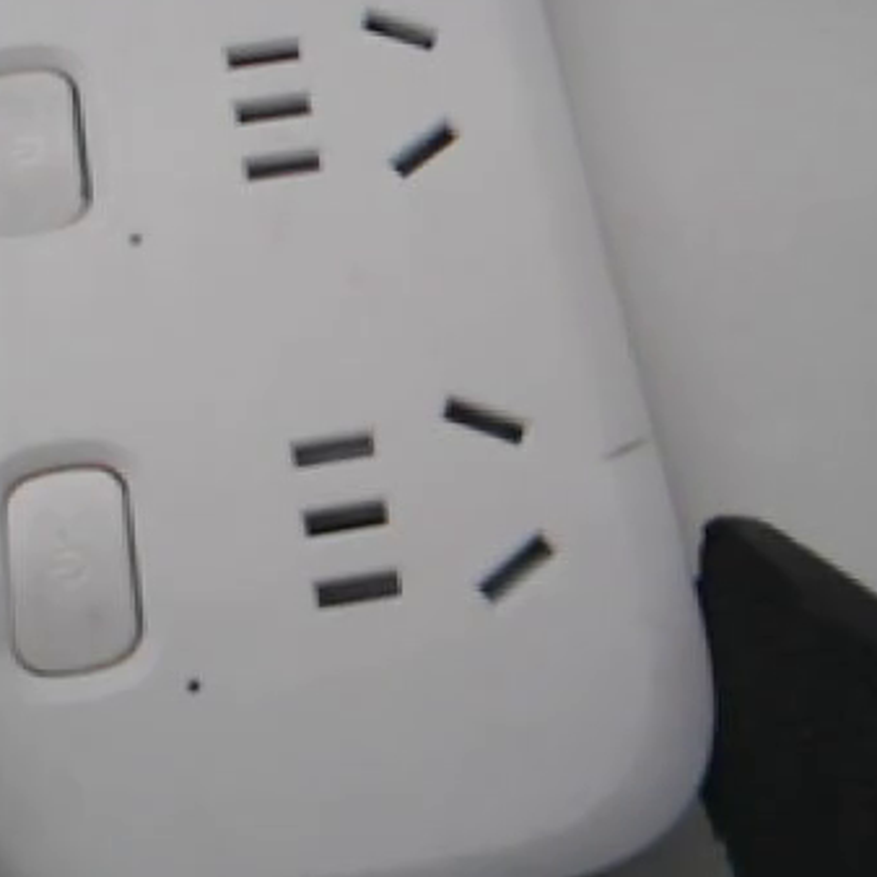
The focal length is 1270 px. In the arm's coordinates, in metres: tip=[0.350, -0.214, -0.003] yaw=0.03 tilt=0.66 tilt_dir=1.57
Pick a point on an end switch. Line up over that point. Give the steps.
End switch: pixel (73, 569)
Where the gripper would land: (311, 661)
Gap right in the picture ~ -0.021 m
Gap up in the picture ~ 0.007 m
Picture right, in the arm's axes = (cos(yaw), sin(yaw)) = (cos(0.03), sin(0.03)) = (1.000, 0.030)
Picture up, in the arm's axes = (-sin(yaw), cos(yaw)) = (-0.030, 1.000)
Move = gap right * picture right + gap up * picture up = -0.021 * (1.000, 0.030) + 0.007 * (-0.030, 1.000) = (-0.021, 0.006) m
New position = tip + move = (0.350, -0.214) + (-0.021, 0.006) = (0.329, -0.208) m
Distance to move = sqrt((-0.021)**2 + 0.006**2) = 0.022 m
Lined up before moving (within 0.02 m)? 0.022 >= 0.02, so no
